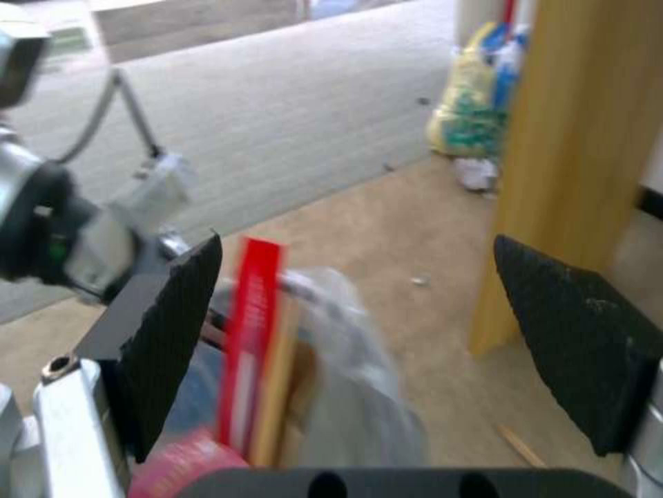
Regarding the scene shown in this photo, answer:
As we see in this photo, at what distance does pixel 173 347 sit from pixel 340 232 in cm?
85.8

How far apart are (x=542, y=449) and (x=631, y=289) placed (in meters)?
0.413

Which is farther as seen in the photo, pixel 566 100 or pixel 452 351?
pixel 452 351

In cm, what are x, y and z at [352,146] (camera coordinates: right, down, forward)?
(7.7, -29.4, 129.3)

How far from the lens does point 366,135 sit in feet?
4.416

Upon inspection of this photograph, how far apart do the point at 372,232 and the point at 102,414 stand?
34.62 inches

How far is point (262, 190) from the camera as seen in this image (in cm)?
114.3

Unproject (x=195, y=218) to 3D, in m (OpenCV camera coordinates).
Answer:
(-0.440, -0.074, 1.073)

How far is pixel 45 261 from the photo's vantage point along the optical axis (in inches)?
8.06

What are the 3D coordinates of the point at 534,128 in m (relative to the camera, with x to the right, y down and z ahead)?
(0.269, -0.121, 0.444)

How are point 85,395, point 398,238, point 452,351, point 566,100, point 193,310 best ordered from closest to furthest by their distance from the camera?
1. point 85,395
2. point 193,310
3. point 566,100
4. point 452,351
5. point 398,238

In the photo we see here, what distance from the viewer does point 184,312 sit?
0.316 ft

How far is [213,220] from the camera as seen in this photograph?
105.1 cm

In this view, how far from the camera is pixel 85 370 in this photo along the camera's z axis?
69mm

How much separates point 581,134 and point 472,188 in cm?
51.6

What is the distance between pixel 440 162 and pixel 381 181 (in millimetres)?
218

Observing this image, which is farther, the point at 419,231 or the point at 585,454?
the point at 419,231

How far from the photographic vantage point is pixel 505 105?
3.242 feet

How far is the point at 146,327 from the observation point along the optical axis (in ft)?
0.258

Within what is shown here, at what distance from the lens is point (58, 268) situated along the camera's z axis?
0.206m

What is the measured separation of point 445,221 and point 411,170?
0.246 meters

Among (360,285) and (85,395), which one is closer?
(85,395)

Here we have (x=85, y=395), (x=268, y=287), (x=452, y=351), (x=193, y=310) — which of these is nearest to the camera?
(x=85, y=395)
